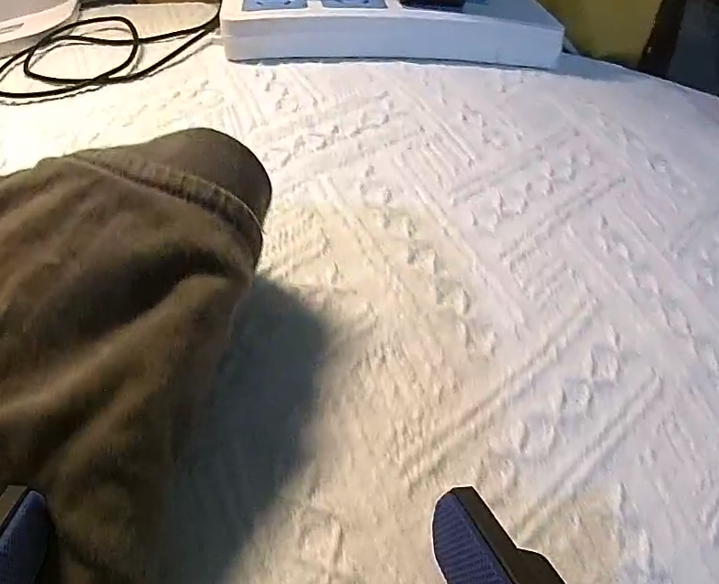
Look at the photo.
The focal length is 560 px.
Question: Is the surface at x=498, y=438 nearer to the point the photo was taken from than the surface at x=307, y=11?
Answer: yes

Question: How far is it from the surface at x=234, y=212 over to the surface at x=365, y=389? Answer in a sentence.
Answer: The surface at x=234, y=212 and the surface at x=365, y=389 are 6 cm apart.

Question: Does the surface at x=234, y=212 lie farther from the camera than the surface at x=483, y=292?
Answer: no

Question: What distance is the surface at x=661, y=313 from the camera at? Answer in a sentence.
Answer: From the lens, the surface at x=661, y=313 is about 18 cm away.

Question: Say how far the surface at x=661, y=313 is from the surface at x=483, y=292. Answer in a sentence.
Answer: As the crow flies, the surface at x=661, y=313 to the surface at x=483, y=292 is 7 cm.

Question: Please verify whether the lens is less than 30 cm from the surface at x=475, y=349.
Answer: yes

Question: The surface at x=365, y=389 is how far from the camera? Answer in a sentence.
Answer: The distance from the camera to the surface at x=365, y=389 is 15 cm.

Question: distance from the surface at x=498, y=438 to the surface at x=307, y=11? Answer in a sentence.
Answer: The segment joining the surface at x=498, y=438 and the surface at x=307, y=11 has a length of 22 cm.

